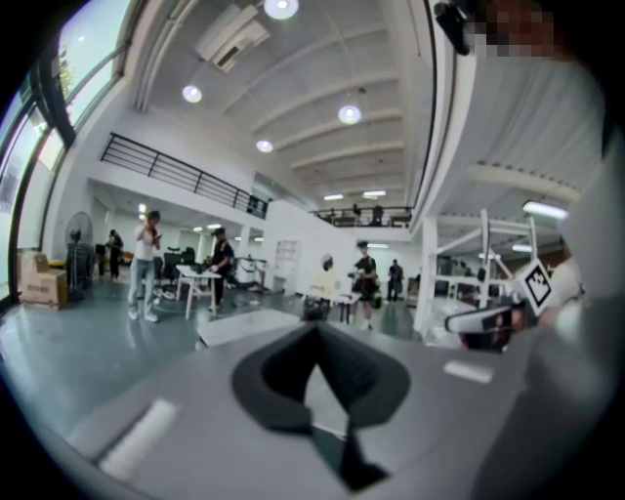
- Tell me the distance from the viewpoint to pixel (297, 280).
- Approximately 4.8 metres.
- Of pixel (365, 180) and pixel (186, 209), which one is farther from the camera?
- Pixel (365, 180).
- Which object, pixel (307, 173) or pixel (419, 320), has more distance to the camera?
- Pixel (307, 173).
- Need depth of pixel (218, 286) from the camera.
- Approximately 2.6 metres.
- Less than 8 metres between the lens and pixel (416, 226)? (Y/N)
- Y.
